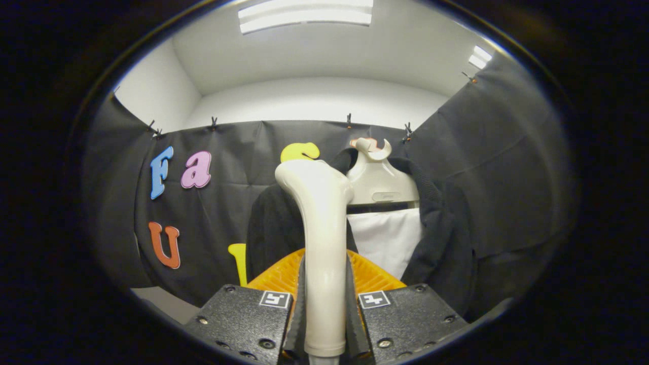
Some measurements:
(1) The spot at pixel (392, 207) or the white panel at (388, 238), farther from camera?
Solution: the spot at pixel (392, 207)
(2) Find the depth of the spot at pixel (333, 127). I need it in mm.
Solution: 828 millimetres
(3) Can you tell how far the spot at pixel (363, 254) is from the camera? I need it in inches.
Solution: 7.6 inches
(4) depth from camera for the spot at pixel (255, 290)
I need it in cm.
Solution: 6.1 centimetres
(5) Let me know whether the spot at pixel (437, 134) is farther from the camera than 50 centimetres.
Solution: yes
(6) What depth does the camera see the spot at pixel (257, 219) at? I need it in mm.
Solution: 229 millimetres
